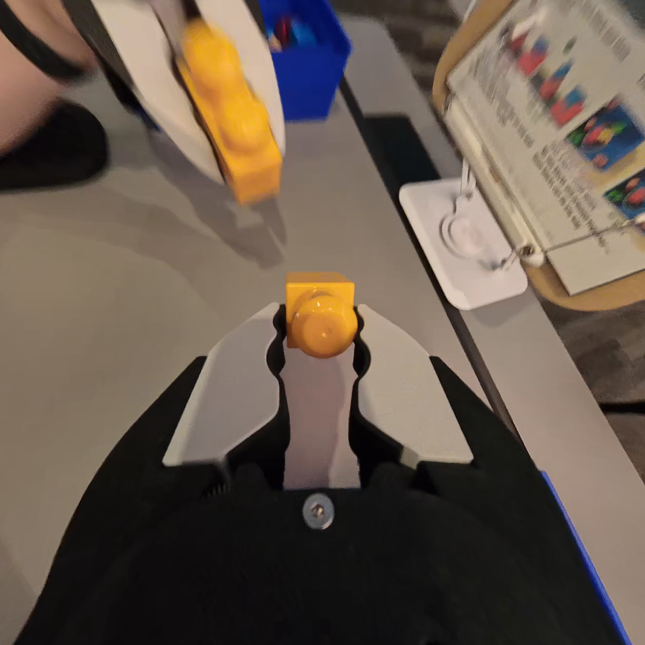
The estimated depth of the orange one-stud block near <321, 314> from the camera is 102 millimetres.
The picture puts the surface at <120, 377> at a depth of 277 millimetres.
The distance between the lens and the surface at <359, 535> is 47 millimetres.
